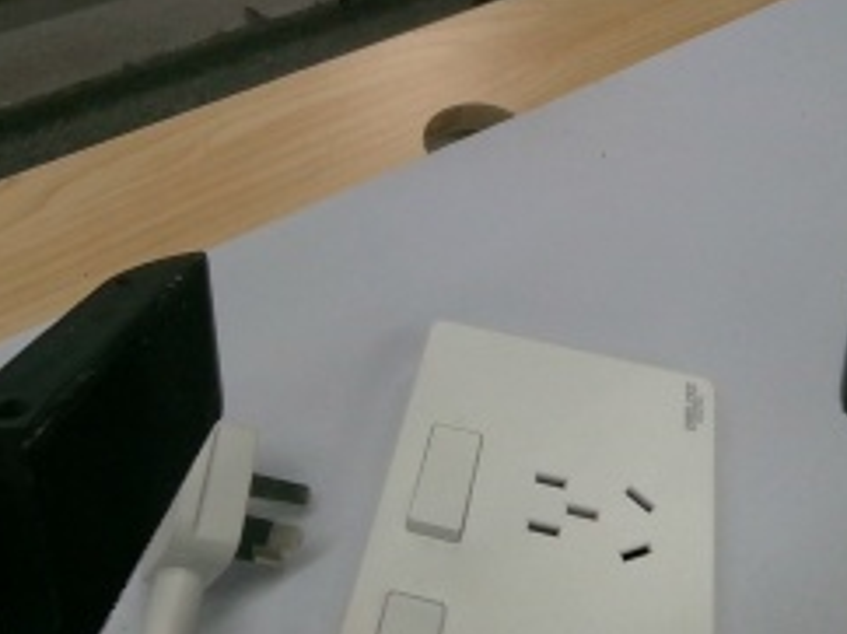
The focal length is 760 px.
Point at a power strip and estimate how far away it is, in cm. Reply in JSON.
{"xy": [540, 541], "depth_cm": 18.6}
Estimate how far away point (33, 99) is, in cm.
124.3
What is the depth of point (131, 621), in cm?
19.1
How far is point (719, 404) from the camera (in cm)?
24.1
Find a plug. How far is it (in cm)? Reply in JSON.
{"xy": [218, 534], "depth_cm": 17.6}
